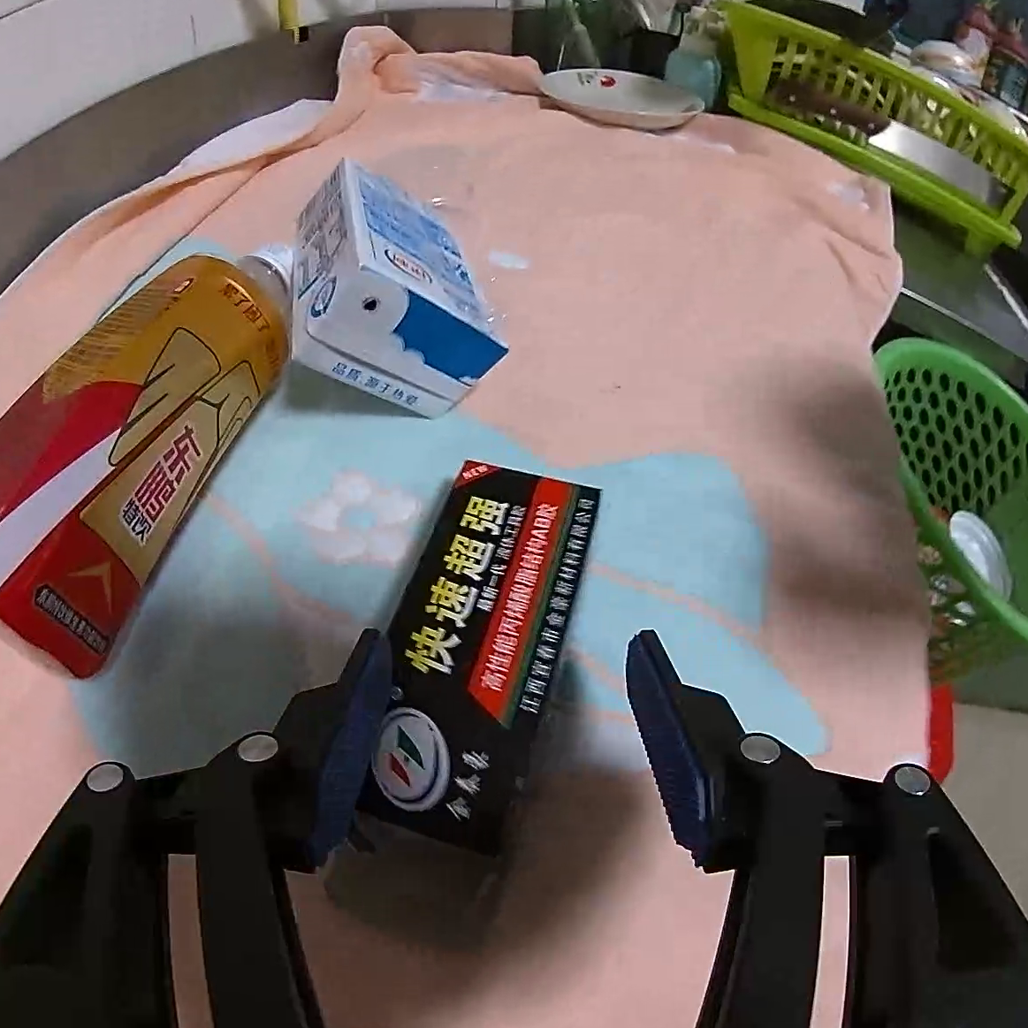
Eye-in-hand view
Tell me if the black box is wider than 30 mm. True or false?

True.

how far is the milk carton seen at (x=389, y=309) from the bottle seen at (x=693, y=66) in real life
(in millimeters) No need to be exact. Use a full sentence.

The distance separating the bottle seen at (x=693, y=66) and the milk carton seen at (x=389, y=309) is roughly 606 mm.

